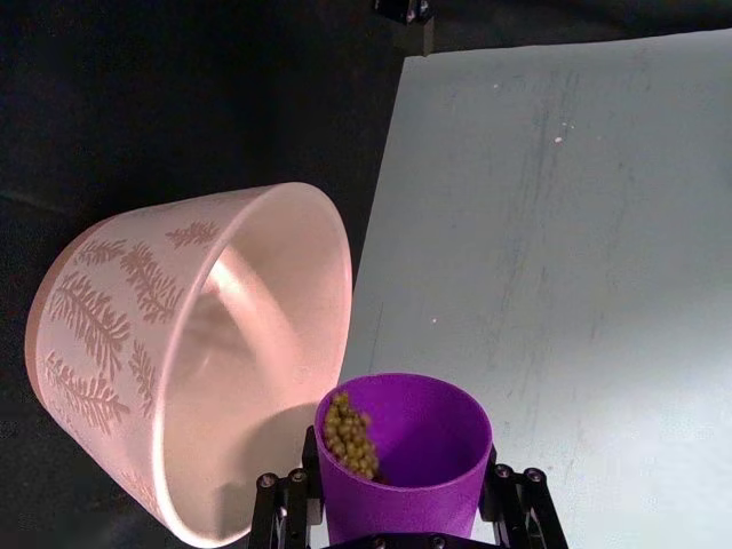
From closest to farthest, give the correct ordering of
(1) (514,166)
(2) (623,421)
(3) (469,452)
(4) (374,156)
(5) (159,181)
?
(3) (469,452), (5) (159,181), (4) (374,156), (2) (623,421), (1) (514,166)

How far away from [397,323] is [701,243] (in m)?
0.46

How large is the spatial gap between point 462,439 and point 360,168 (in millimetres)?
309

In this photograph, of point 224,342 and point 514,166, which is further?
point 514,166

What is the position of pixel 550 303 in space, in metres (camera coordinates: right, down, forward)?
(0.282, 0.044, 0.684)

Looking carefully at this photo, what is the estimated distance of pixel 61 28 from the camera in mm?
151

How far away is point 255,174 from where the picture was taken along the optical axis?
271 mm

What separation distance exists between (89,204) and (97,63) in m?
0.05

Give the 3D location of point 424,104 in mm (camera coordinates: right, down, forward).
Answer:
(105, -300, 790)

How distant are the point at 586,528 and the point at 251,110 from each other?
69.6 cm

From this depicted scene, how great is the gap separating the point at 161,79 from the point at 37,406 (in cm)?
14.2

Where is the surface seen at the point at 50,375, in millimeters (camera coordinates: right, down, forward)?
(-105, 34, 148)

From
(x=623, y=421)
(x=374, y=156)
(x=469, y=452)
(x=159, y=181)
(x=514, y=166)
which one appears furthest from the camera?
(x=514, y=166)

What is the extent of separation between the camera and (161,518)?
0.13m

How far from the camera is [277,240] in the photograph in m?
0.21

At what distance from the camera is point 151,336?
12.1cm

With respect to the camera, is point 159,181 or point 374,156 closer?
point 159,181

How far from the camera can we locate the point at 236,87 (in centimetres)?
24.0

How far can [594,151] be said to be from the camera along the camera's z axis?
2.293 ft

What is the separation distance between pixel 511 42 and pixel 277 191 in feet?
2.14

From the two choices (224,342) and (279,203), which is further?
(224,342)

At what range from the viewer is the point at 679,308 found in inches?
25.05

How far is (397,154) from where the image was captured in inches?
31.12
